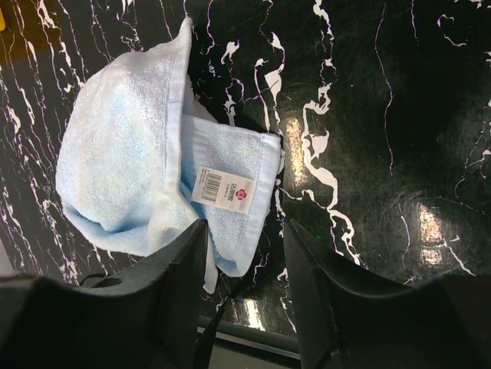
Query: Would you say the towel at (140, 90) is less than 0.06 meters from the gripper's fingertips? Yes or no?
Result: No.
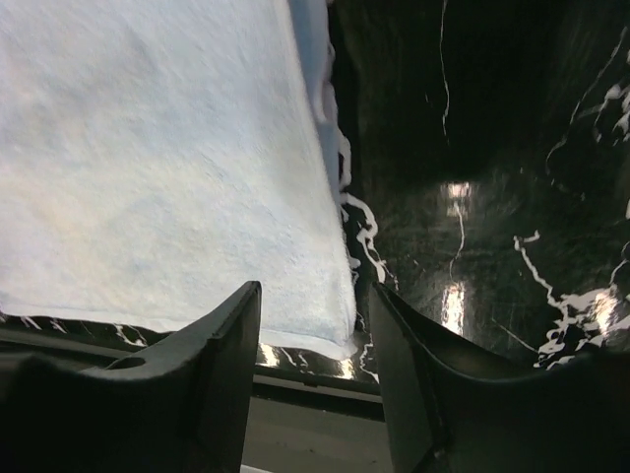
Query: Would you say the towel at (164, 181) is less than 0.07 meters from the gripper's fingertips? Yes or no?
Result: No.
